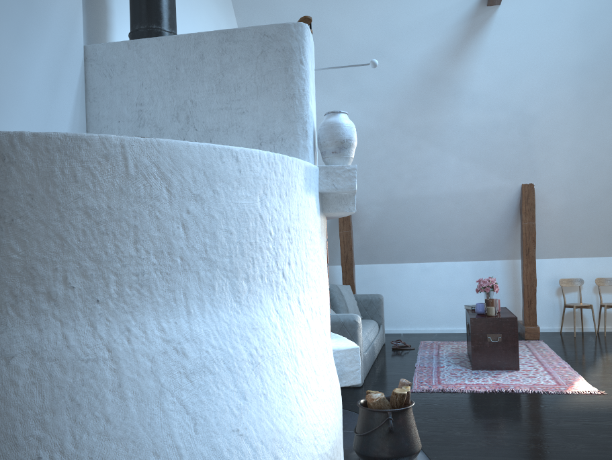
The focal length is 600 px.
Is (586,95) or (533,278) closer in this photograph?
(586,95)

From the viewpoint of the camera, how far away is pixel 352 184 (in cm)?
294

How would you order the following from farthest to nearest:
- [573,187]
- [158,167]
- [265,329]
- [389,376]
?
[573,187]
[389,376]
[265,329]
[158,167]

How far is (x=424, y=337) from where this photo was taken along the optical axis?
25.1ft

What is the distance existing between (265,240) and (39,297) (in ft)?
2.85

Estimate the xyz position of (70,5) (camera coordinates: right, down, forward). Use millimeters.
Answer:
(-1199, -1145, 3076)

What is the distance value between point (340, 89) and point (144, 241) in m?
4.93

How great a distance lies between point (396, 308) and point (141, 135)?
5647 mm

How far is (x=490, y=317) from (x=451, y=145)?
7.35 feet

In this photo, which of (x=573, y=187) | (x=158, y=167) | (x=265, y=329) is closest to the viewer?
(x=158, y=167)

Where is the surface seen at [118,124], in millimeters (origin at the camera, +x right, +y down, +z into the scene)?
(-976, -550, 3125)

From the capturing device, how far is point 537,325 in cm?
723

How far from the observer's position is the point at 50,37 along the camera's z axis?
114 inches

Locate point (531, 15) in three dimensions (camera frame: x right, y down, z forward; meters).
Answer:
(2.20, -2.09, 5.84)

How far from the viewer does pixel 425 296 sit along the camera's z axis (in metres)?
8.03

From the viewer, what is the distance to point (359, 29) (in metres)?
6.16

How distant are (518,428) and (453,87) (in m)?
3.86

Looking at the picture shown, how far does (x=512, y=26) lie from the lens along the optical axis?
5.93 meters

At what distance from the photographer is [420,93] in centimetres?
651

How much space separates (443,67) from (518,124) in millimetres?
1089

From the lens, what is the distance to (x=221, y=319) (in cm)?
216

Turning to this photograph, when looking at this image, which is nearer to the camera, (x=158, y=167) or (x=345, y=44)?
(x=158, y=167)
